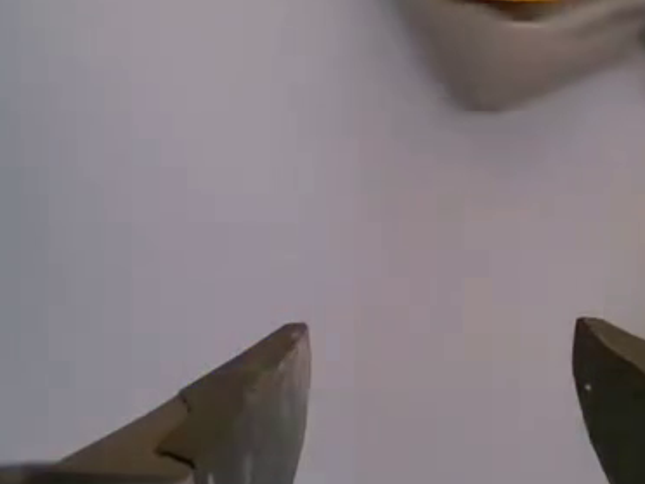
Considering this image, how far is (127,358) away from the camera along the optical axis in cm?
28.2

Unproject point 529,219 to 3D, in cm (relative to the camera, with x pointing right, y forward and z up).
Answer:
(11.4, 29.9, 1.2)

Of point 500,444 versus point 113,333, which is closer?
point 500,444

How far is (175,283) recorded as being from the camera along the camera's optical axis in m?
0.29

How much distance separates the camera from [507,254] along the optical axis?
292mm

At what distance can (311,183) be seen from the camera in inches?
12.29

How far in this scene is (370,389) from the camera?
271 mm

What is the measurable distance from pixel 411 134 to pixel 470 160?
3.7 cm

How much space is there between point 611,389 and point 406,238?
215 mm

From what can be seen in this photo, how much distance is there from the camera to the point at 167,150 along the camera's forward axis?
1.058 feet

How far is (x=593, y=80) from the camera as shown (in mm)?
329

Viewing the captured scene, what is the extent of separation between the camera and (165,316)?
0.947 ft

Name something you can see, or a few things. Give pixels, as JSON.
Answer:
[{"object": "grey basket", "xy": [521, 23]}]

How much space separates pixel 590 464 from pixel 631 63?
0.787 feet

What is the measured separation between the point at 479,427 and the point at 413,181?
0.441 feet

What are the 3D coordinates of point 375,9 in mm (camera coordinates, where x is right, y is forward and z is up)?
(34, 354, 145)

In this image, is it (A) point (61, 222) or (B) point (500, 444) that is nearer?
(B) point (500, 444)

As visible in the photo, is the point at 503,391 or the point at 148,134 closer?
the point at 503,391
